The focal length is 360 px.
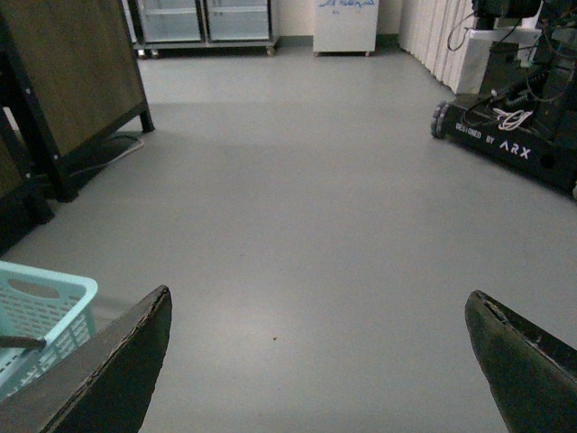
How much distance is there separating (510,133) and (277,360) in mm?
1070

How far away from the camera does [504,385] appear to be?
8.4 centimetres

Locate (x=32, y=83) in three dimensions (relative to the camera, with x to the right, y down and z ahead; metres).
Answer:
(-0.698, -0.374, 0.966)

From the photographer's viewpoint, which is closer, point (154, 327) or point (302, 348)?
point (154, 327)

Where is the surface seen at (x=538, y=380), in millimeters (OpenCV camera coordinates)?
(52, 33, 74)

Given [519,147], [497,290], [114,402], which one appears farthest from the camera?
[519,147]

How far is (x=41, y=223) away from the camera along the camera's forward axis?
1.045m

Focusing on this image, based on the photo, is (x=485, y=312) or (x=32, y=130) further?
(x=32, y=130)

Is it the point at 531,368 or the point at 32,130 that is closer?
the point at 531,368

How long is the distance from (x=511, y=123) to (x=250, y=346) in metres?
1.110

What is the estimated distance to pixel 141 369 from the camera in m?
0.082

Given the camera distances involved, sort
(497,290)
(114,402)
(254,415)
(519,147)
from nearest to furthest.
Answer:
1. (114,402)
2. (254,415)
3. (497,290)
4. (519,147)

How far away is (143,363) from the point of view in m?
0.083

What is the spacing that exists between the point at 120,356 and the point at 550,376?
0.286 ft

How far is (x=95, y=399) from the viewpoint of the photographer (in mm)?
66

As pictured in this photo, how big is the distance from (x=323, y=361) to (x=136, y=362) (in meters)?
0.611

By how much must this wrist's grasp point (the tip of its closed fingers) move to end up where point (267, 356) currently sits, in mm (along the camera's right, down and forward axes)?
(-47, 225, 553)

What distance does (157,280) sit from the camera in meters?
0.827

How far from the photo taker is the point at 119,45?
1.366 m

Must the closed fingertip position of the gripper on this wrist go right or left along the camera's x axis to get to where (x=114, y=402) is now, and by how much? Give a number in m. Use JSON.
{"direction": "left", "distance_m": 0.044}

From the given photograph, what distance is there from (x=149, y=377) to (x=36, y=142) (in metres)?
1.183

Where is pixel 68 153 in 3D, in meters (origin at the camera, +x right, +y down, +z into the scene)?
(-0.677, -0.206, 1.092)

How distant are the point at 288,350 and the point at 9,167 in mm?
865

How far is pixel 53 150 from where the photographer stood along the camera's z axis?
103.6 centimetres

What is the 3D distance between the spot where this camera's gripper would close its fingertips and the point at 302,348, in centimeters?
60.3

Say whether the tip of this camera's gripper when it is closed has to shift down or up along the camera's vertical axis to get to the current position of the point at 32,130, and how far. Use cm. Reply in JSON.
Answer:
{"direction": "up", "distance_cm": 27.6}

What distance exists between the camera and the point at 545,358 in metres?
0.072
